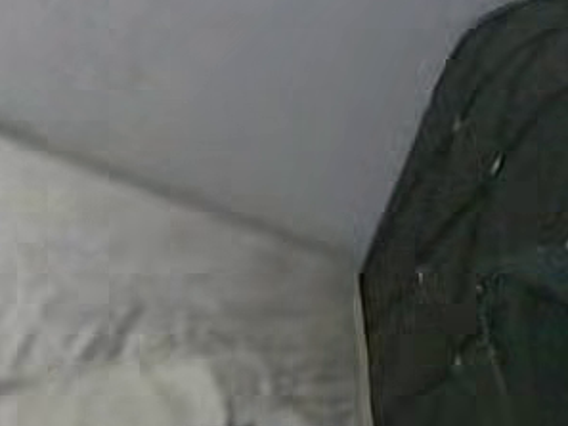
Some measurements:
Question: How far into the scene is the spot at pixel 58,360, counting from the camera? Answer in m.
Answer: Maybe 0.87 meters.

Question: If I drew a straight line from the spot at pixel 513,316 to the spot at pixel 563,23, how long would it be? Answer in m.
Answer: Close to 0.95 meters.

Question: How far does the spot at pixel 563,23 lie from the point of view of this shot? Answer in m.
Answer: 0.97 meters, roughly.

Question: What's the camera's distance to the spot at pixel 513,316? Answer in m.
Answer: That's 0.10 meters.

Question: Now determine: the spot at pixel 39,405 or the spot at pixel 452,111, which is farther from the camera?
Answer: The spot at pixel 452,111 is farther.

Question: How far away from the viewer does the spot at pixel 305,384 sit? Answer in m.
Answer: The depth is 1.02 meters.

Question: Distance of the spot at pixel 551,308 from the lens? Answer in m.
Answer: I'd estimate 0.09 meters.

